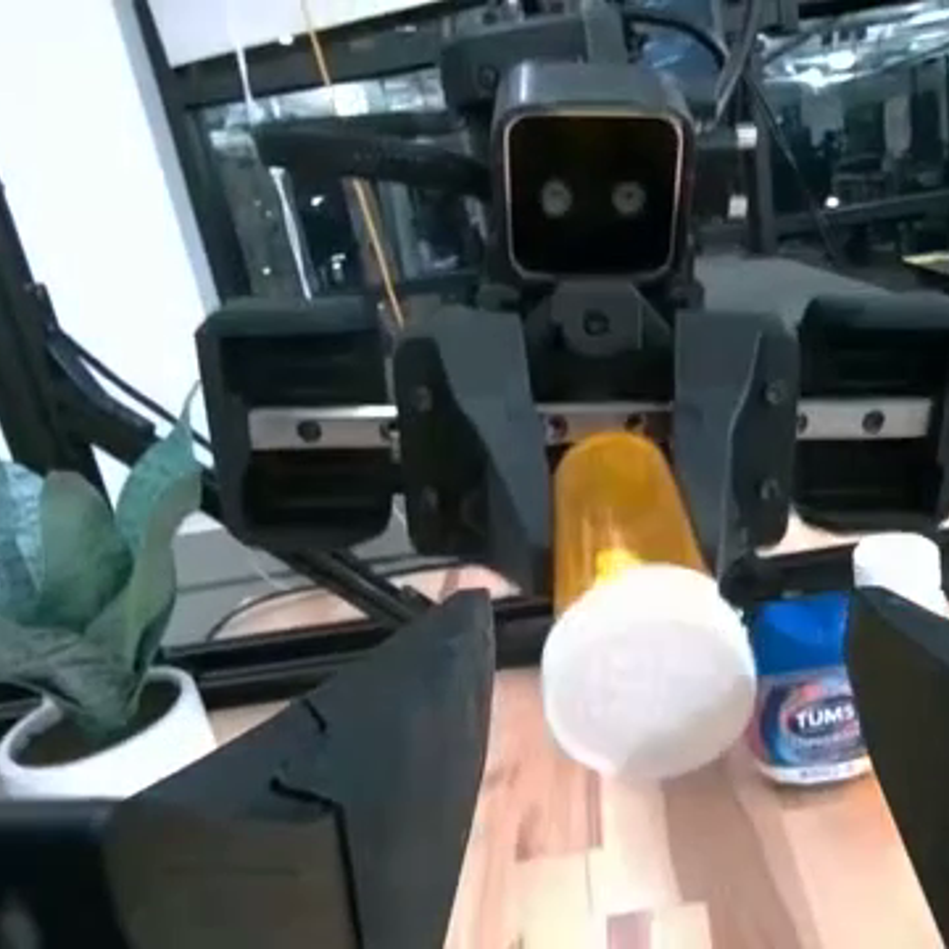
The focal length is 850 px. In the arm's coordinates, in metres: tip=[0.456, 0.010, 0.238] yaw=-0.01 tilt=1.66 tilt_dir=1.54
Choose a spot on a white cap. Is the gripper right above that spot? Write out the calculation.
White cap: pixel (647, 673)
Spot straight below the gripper: (688, 658)
Offset right in the image ≈ -0.005 m
Offset up in the image ≈ -0.004 m
Image right, in the arm's axes = (cos(yaw), sin(yaw)) = (cos(-0.01), sin(-0.01)) = (1.000, -0.010)
Image up, in the arm's axes = (-sin(yaw), cos(yaw)) = (0.010, 1.000)
Move = offset right * image right + offset up * image up = -0.005 * (1.000, -0.010) + (-0.004) * (0.010, 1.000) = (-0.005, -0.004) m
Goal = tip + move = (0.456, 0.010) + (-0.005, -0.004) = (0.451, 0.006) m
Length of the move = sqrt((-0.005)^2 + (-0.004)^2) = 0.006 m
Lined up (within 0.02 m)? 0.006 < 0.02, so yes
